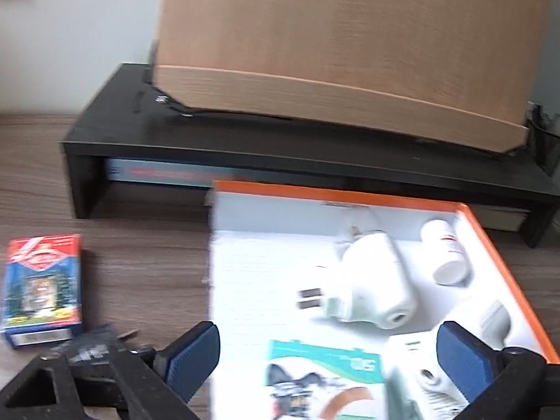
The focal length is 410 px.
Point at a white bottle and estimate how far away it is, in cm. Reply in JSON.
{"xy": [447, 254], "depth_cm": 33.9}
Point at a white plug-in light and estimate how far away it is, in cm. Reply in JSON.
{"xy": [376, 287], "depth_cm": 27.1}
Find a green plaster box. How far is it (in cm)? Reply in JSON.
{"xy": [323, 387], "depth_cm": 21.7}
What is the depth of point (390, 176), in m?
0.345
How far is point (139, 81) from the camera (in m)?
0.368
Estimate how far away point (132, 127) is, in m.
0.300
